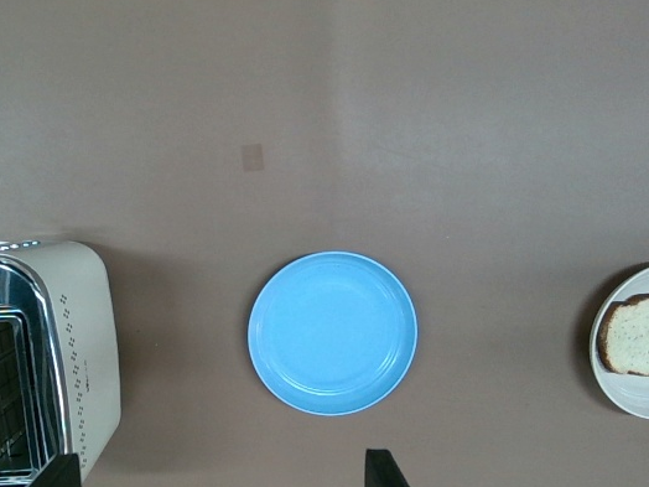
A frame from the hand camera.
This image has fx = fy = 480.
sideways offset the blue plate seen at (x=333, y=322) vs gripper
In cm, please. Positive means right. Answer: 10.2
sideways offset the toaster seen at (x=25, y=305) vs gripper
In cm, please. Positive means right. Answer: -17.8
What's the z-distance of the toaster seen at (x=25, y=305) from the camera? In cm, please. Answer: 39.0
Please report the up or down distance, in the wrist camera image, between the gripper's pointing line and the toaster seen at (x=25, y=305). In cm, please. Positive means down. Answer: -2.1
